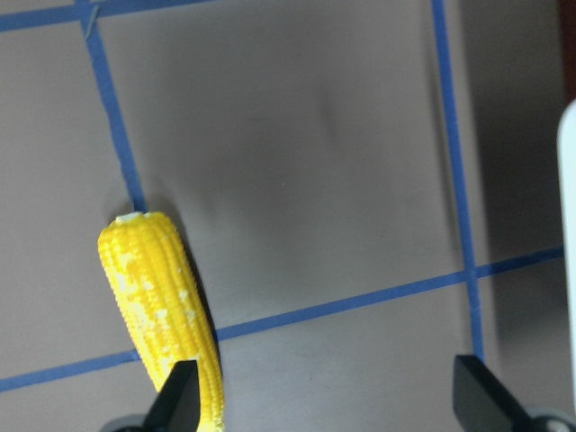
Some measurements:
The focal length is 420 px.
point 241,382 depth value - 13 in.
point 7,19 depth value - 10 in.
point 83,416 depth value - 12 in.
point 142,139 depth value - 11 in.
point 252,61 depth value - 11 in.
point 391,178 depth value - 13 in.
